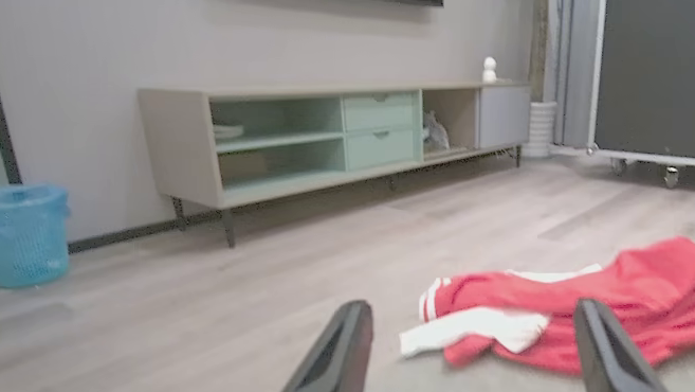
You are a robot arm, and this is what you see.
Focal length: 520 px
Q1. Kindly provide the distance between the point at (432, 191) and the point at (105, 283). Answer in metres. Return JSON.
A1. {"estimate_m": 1.47}

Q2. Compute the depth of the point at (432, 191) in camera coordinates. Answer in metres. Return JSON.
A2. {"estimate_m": 2.57}

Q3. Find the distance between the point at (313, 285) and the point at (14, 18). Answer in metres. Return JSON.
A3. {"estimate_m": 1.11}

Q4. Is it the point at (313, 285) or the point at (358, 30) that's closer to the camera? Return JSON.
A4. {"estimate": "point at (313, 285)"}

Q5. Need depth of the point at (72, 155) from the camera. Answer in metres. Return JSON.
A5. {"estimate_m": 1.86}

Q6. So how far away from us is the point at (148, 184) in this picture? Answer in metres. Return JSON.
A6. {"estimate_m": 2.03}

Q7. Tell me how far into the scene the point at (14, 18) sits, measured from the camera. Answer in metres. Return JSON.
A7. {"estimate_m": 1.72}

